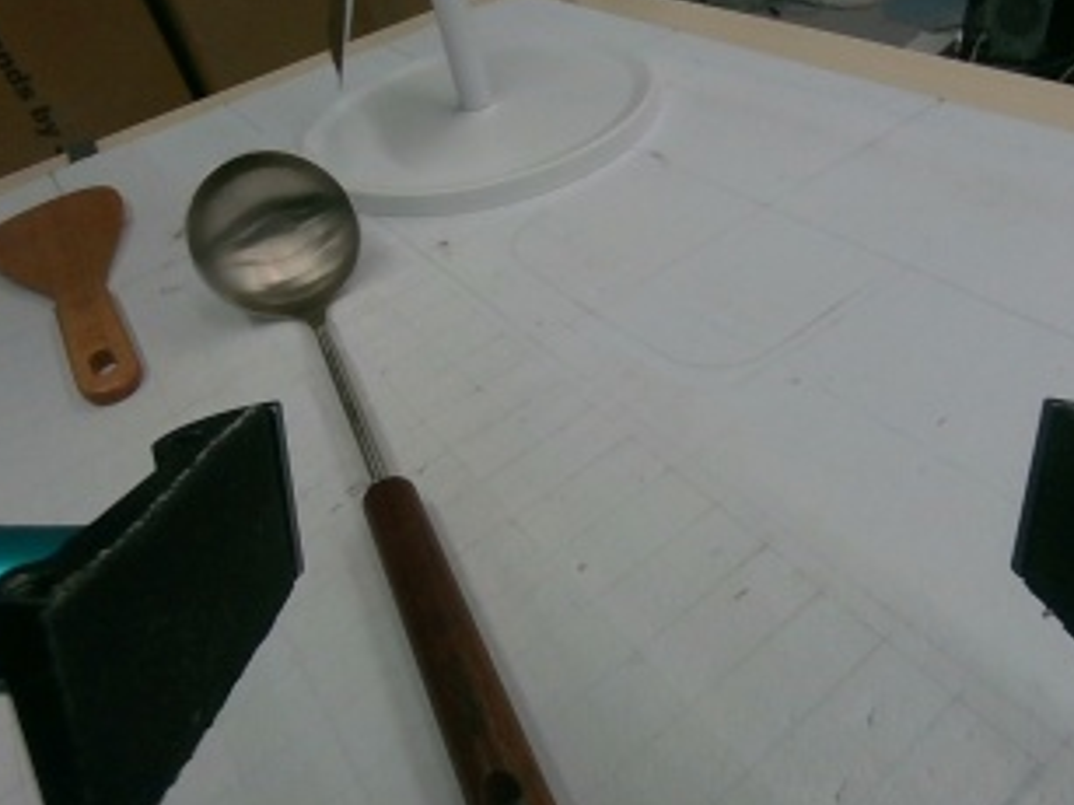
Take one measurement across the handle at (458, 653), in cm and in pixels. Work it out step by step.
True span ≈ 1.6 cm
Opposite edges: (421, 670), (482, 643)
Apparent span = √((482 − 421)² + (670 − 643)²) = 67 px
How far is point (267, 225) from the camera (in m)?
0.322
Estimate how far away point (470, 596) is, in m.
0.215
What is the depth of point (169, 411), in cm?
29.8
